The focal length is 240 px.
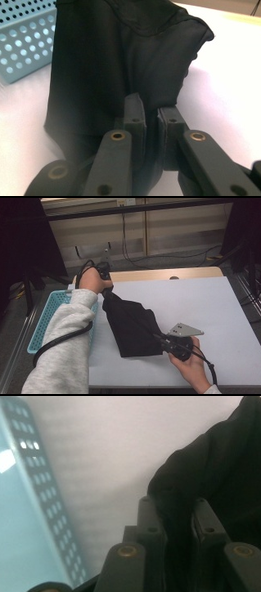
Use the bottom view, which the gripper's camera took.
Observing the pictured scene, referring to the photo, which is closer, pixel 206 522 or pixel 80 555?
pixel 206 522

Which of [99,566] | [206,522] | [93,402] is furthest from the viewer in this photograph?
[99,566]

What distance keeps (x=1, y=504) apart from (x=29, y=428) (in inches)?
3.46

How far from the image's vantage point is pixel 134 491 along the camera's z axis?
257 millimetres

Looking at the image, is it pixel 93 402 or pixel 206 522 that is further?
pixel 93 402

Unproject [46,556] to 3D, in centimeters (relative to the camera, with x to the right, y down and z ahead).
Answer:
(-9.2, 6.9, 26.5)

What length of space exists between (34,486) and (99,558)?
0.13 m

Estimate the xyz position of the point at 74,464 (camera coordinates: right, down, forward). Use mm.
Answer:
(-57, -31, 250)

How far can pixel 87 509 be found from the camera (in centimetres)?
26.0

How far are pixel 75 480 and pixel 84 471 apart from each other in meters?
0.01

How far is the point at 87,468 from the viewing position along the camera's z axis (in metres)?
0.25

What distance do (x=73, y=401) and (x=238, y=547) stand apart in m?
0.22

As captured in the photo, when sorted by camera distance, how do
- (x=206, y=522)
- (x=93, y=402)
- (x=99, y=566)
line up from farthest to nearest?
(x=99, y=566), (x=93, y=402), (x=206, y=522)

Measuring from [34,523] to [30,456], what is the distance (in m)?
0.09

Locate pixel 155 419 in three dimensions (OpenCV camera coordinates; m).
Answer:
(0.027, -0.076, 0.243)

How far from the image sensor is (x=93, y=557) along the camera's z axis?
10.68 inches

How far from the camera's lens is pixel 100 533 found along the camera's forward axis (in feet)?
0.87

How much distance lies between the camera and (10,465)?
0.805 feet

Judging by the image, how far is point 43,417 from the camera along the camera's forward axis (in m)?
0.24

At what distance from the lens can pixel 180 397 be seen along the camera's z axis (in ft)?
0.79

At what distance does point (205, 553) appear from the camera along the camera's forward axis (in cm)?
7.7

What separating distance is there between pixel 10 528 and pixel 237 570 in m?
0.25
